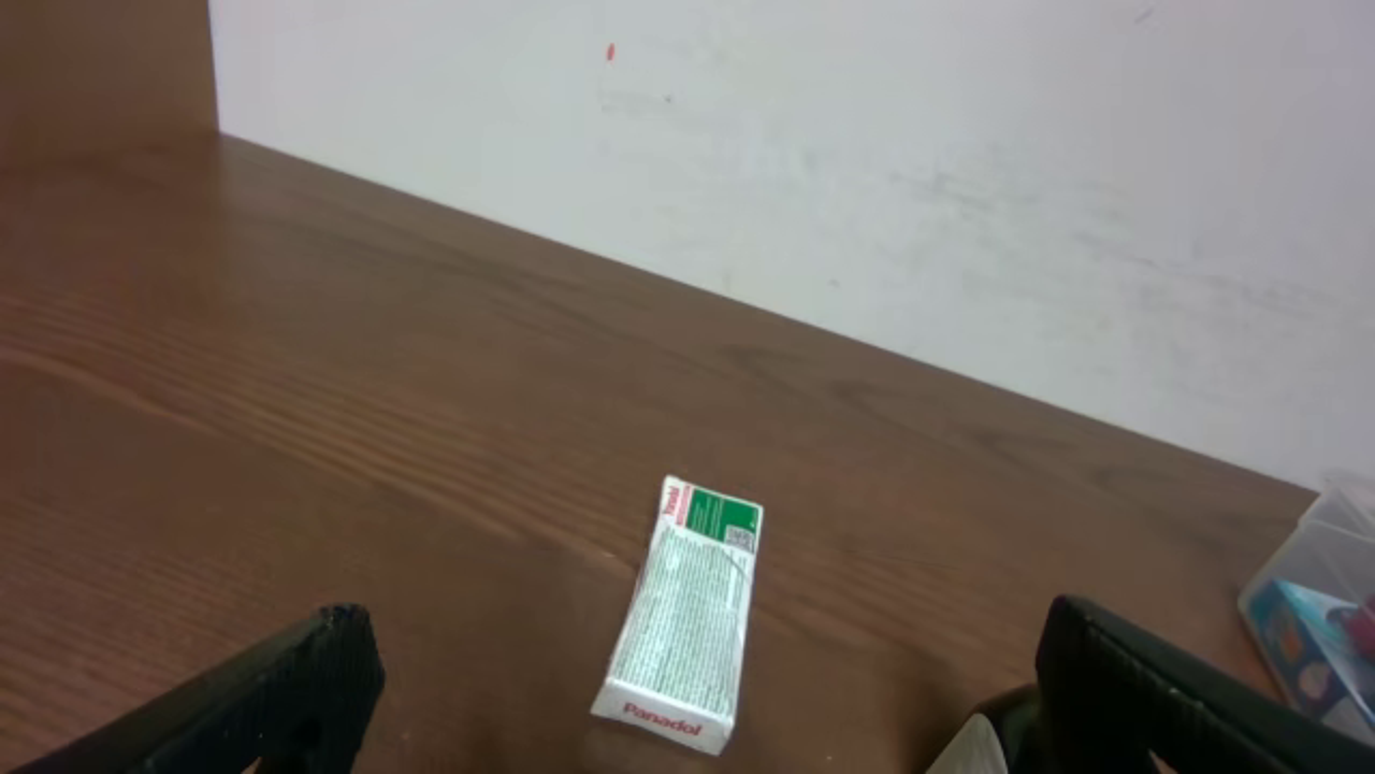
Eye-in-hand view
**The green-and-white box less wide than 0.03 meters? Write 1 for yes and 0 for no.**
0

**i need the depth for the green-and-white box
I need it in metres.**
Roughly 0.251 meters.

